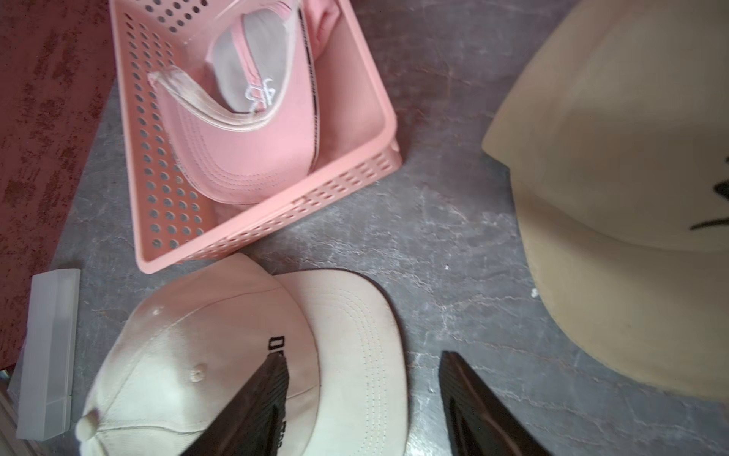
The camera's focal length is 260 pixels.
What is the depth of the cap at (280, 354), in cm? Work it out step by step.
True size ≈ 21.7 cm
Endpoints: (108, 354), (403, 354)
Size in pixels = 403 − 108 = 295 px
Distance from the camera = focal length × true size / size in pixels = 260 × 21.7 / 295 = 19.1 cm
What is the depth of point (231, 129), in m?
0.283
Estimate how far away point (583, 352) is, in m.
0.185
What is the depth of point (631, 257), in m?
0.162
